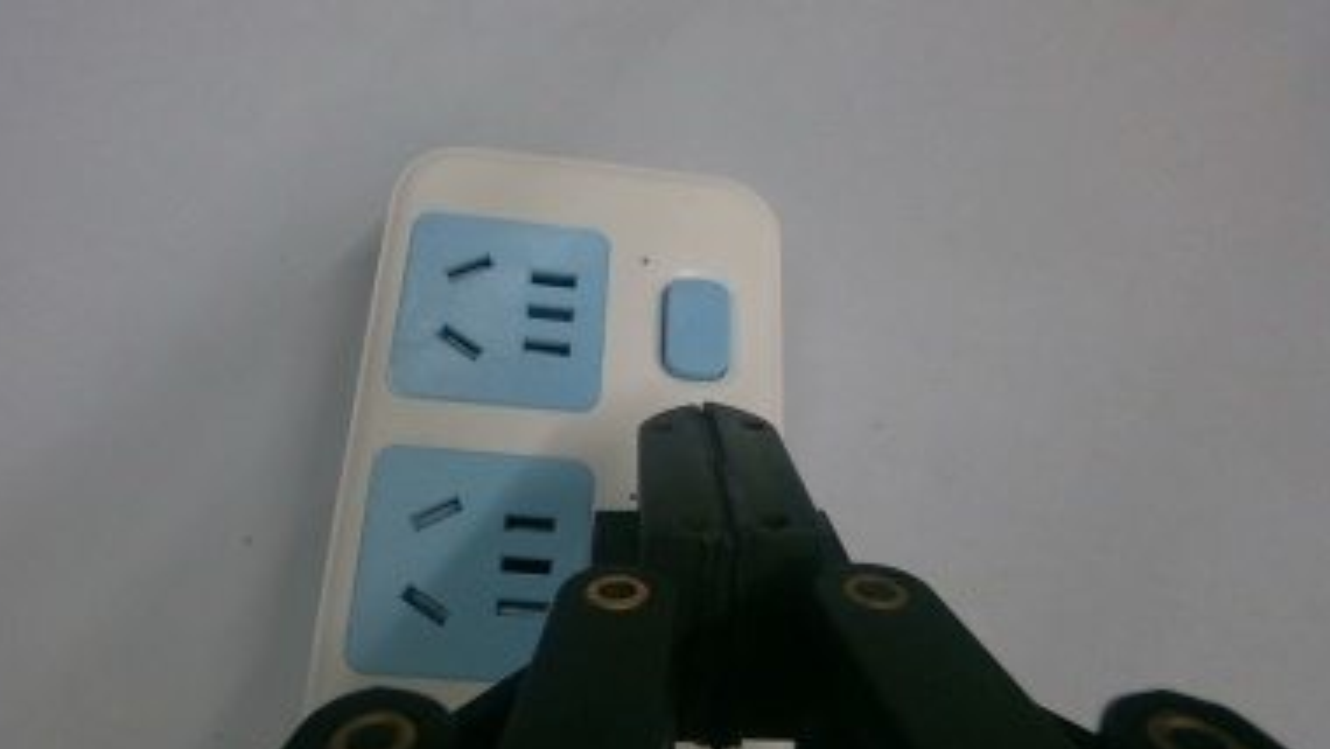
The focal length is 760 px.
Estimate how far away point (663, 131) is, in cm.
17.8
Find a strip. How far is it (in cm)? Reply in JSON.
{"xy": [568, 369], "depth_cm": 12.6}
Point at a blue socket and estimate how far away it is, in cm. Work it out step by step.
Pixel: (477, 561)
Edge pixels: (458, 680), (483, 454)
Size in pixels = sqrt((483 - 458)**2 + (680 - 454)**2) = 227 px
True size ~ 3.4 cm
Depth = focal length * true size / size in pixels = 760 * 3.4 / 227 = 11.4 cm
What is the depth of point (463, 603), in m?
0.11
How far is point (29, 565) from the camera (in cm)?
13.5
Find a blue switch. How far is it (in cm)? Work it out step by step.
Pixel: (698, 327)
Edge pixels: (663, 329), (729, 329)
Size in pixels = 729 - 663 = 66 px
True size ~ 1.2 cm
Depth = focal length * true size / size in pixels = 760 * 1.2 / 66 = 13.8 cm
